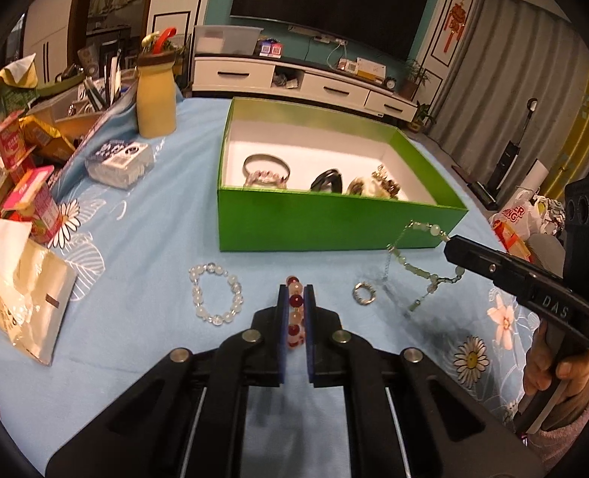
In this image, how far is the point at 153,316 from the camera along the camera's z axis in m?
0.149

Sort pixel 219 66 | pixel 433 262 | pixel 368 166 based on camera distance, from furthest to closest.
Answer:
pixel 219 66, pixel 368 166, pixel 433 262

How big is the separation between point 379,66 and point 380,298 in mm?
2373

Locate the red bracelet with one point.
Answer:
(295, 314)

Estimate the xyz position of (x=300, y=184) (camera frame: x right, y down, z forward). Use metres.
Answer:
(0.008, -0.069, 0.288)

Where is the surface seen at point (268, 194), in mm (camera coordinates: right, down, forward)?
(-18, -31, 158)

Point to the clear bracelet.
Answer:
(216, 295)

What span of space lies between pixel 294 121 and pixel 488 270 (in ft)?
1.013

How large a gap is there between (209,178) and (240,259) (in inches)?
4.68

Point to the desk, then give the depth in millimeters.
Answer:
[151, 227], 196 millimeters

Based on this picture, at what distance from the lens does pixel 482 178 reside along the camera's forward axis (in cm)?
170.3

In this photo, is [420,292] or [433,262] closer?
[420,292]

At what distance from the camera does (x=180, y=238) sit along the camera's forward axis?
0.198 metres

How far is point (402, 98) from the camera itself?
5.816 ft

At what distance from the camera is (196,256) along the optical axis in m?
0.192

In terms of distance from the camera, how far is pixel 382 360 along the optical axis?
0.237ft

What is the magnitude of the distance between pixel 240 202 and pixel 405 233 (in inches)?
6.85

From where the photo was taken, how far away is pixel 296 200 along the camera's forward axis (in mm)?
167

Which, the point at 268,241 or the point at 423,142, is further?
the point at 423,142

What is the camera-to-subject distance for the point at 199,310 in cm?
16.2

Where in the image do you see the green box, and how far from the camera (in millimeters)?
(332, 223), 196 millimeters

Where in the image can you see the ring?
(365,294)
